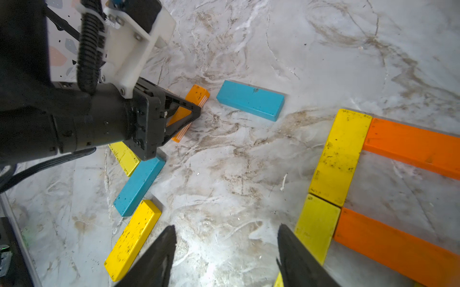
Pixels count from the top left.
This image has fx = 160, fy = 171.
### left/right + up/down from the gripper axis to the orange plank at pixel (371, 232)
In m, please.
0.119 metres to the right / 0.034 metres down

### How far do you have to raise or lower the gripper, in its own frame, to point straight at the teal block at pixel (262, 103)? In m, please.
0.038 metres up

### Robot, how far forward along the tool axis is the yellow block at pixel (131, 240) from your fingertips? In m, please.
0.070 metres

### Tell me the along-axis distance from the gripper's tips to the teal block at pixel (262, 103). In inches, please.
5.6 inches

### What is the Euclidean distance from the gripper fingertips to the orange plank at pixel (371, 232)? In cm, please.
12.7 centimetres

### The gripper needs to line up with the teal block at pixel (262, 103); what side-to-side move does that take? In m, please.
0.044 metres to the right

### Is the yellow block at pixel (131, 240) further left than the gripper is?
yes

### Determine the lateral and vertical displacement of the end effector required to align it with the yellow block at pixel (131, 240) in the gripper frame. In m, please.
0.124 metres to the left / 0.111 metres down

